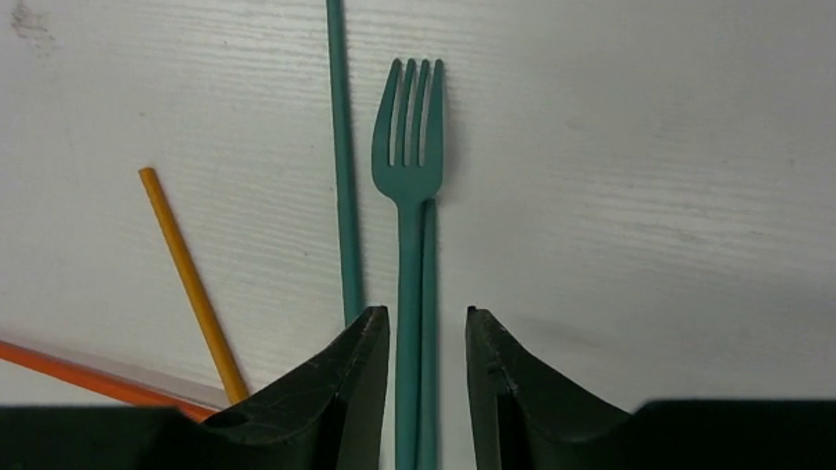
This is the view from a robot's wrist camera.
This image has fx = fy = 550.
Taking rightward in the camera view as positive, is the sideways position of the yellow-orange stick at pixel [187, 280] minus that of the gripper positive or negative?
Negative
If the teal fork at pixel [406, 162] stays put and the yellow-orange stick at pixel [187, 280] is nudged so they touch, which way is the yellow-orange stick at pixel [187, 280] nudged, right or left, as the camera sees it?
Right
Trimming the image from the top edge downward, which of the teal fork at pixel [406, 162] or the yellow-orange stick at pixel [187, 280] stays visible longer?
The yellow-orange stick
